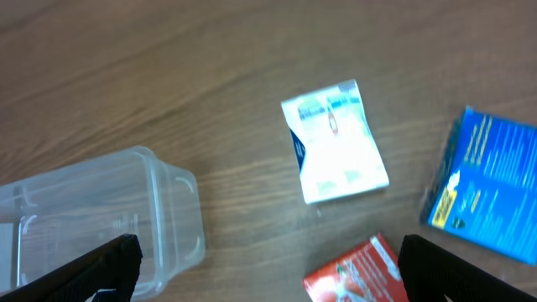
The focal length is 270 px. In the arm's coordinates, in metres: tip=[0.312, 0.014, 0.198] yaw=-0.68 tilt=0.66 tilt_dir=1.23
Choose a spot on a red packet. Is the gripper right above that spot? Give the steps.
Red packet: at (358, 278)
Where the gripper would land: (315, 218)
Error right in the image: about 0.040 m
Error up in the image: about -0.050 m
Image right, in the arm's axes = (cos(yaw), sin(yaw)) = (cos(-0.68), sin(-0.68)) = (0.778, -0.629)
Image up, in the arm's axes = (-sin(yaw), cos(yaw)) = (0.629, 0.778)
Move = error right * image right + error up * image up = 0.040 * (0.778, -0.629) + (-0.050) * (0.629, 0.778) = (0.000, -0.064) m
Target = tip + move = (0.312, 0.014) + (0.000, -0.064) = (0.312, -0.050) m
Distance to move = sqrt(0.000^2 + (-0.064)^2) = 0.064 m
Lined up (within 0.02 m)? 0.064 >= 0.02, so no
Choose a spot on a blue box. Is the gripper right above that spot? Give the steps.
Blue box: at (482, 197)
Where the gripper would land: (315, 218)
Error right in the image: about 0.145 m
Error up in the image: about 0.022 m
Image right, in the arm's axes = (cos(yaw), sin(yaw)) = (cos(-0.68), sin(-0.68)) = (0.778, -0.629)
Image up, in the arm's axes = (-sin(yaw), cos(yaw)) = (0.629, 0.778)
Move = error right * image right + error up * image up = 0.145 * (0.778, -0.629) + 0.022 * (0.629, 0.778) = (0.127, -0.074) m
Target = tip + move = (0.312, 0.014) + (0.127, -0.074) = (0.439, -0.060) m
Distance to move = sqrt(0.127^2 + (-0.074)^2) = 0.147 m
Lined up (within 0.02 m)? 0.147 >= 0.02, so no
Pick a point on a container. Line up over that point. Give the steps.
Container: at (118, 194)
Where the gripper would land: (315, 218)
Error right in the image: about -0.263 m
Error up in the image: about 0.026 m
Image right, in the arm's axes = (cos(yaw), sin(yaw)) = (cos(-0.68), sin(-0.68)) = (0.778, -0.629)
Image up, in the arm's axes = (-sin(yaw), cos(yaw)) = (0.629, 0.778)
Move = error right * image right + error up * image up = -0.263 * (0.778, -0.629) + 0.026 * (0.629, 0.778) = (-0.188, 0.186) m
Target = tip + move = (0.312, 0.014) + (-0.188, 0.186) = (0.124, 0.200) m
Distance to move = sqrt((-0.188)^2 + 0.186^2) = 0.264 m
Already lined up (within 0.02 m)? 0.264 >= 0.02, so no
